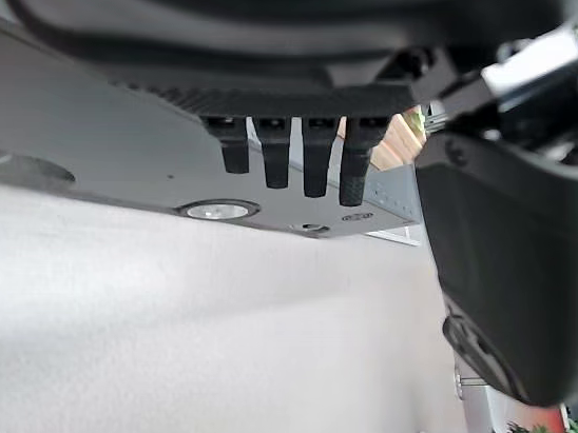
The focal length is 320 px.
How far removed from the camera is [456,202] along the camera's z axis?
7.3 cm

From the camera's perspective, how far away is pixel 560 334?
6.6cm

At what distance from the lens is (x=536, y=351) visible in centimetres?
7.2

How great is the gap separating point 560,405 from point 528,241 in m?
0.045

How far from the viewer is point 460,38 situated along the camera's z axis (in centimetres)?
4.9

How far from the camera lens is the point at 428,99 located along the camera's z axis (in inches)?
2.56

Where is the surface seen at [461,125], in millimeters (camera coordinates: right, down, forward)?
(36, -19, 66)

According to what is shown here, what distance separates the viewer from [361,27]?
0.047 metres

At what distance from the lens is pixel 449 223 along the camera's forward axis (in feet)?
0.255

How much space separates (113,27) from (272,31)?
2.3 cm

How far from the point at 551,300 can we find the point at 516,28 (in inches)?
2.03

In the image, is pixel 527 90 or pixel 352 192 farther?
pixel 352 192

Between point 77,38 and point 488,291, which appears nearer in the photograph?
point 77,38

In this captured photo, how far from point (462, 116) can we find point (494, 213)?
21 mm

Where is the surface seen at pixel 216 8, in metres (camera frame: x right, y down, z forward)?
(-0.010, -0.029, 0.046)

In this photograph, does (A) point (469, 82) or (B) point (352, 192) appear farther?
(B) point (352, 192)

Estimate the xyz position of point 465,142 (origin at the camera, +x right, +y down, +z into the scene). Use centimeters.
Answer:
(3.7, -1.5, 6.6)

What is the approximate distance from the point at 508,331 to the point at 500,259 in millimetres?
20

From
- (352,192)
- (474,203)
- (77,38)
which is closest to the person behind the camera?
(77,38)

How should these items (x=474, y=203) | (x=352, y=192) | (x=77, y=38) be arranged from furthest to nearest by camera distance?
(x=352, y=192), (x=474, y=203), (x=77, y=38)

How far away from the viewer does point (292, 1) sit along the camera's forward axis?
0.045m

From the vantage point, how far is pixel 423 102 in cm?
6.7
